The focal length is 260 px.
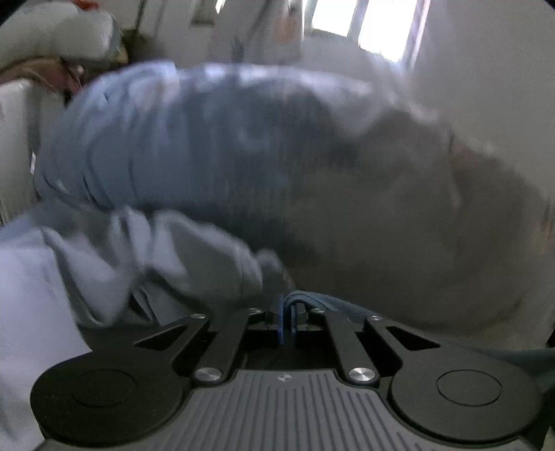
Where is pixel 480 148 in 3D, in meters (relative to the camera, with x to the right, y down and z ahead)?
(0.332, -0.157, 0.333)

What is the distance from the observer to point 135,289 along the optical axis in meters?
0.216

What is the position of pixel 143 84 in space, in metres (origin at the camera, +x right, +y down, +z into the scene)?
(-0.245, -0.267, 0.335)

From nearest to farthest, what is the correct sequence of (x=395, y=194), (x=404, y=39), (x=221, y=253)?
(x=221, y=253) < (x=395, y=194) < (x=404, y=39)

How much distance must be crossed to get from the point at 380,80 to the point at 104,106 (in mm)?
855

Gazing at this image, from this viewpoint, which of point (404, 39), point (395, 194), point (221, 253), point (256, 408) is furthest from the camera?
point (404, 39)

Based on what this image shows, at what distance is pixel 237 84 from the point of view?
0.319m

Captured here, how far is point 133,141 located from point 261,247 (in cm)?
23.8

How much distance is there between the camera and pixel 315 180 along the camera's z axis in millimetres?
302

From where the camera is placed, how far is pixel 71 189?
1.137ft

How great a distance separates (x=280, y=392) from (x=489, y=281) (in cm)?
42.6

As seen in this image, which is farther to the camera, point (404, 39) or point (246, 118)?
point (404, 39)

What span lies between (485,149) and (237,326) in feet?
1.573

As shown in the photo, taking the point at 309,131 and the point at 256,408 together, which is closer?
the point at 256,408

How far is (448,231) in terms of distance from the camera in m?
0.304

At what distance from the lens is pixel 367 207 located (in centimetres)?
30.2

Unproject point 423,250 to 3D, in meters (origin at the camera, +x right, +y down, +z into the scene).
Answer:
(0.177, 0.012, 0.303)

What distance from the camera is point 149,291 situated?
21.7 centimetres

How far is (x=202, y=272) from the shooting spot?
0.693 ft

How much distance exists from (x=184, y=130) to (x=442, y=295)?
42.1 cm

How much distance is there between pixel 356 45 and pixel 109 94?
2.659 ft

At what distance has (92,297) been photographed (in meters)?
0.205

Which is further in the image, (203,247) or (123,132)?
(123,132)
